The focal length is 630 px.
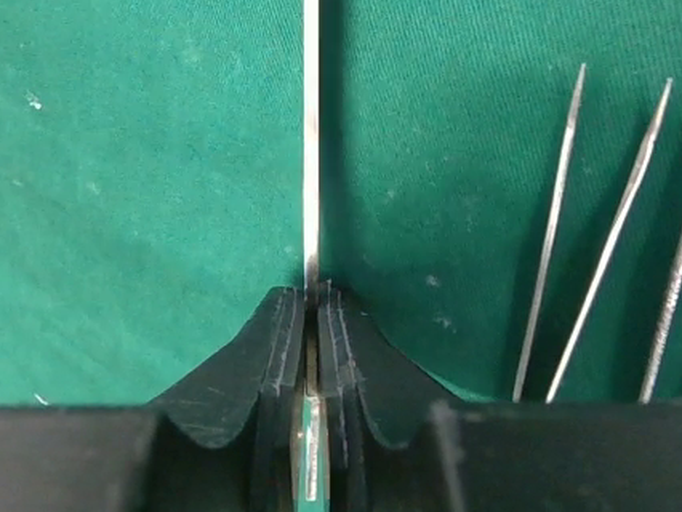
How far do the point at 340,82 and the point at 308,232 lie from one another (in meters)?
0.03

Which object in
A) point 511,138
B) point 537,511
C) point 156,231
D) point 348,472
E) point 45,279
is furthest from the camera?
point 45,279

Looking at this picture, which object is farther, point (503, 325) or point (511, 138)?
point (503, 325)

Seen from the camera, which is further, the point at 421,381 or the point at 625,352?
the point at 625,352

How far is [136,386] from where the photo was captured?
0.729 ft

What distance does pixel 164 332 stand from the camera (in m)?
0.19

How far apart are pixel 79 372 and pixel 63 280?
0.155 feet

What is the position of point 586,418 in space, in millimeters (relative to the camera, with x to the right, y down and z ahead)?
(13, 8, 33)

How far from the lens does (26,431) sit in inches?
1.25

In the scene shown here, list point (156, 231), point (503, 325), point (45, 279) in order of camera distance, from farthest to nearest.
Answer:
point (45, 279), point (156, 231), point (503, 325)

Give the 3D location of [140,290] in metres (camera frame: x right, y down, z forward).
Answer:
(-0.061, 0.010, 0.190)

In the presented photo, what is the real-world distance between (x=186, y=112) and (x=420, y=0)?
0.208ft

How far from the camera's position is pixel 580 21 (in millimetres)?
92

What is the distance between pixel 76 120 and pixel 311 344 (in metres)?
0.09

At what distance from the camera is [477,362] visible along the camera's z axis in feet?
0.45

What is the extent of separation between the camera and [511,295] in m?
0.12

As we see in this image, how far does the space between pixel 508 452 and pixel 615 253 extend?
0.09 m

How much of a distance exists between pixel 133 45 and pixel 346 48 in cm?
5.6

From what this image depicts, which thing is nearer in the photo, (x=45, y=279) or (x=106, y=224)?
(x=106, y=224)

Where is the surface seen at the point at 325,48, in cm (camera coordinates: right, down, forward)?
(-0.3, -3.9, 11.5)

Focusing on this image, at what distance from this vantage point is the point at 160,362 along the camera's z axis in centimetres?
20.5

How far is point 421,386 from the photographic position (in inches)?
3.42

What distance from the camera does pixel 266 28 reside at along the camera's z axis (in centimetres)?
11.9
